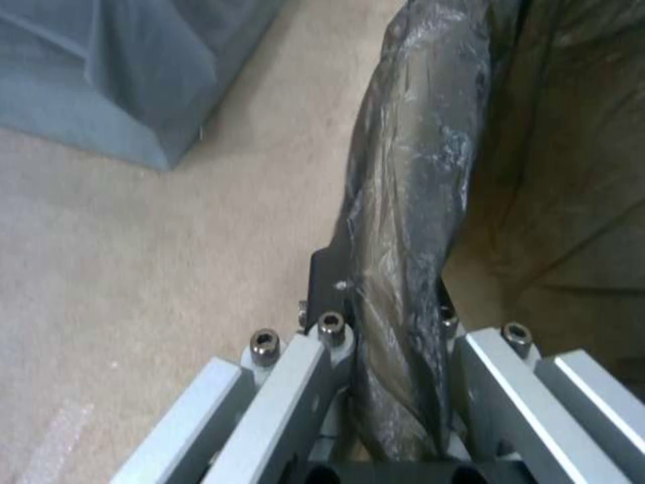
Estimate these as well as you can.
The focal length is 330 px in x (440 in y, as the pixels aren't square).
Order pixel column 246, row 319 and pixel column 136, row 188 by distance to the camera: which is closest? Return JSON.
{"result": "pixel column 246, row 319"}
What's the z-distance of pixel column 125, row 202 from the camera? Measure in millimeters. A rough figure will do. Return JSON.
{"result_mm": 609}
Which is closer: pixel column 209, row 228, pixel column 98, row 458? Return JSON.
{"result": "pixel column 98, row 458"}
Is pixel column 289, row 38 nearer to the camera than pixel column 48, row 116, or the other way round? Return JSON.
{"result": "pixel column 48, row 116"}
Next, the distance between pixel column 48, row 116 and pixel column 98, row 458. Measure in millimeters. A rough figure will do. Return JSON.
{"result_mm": 514}
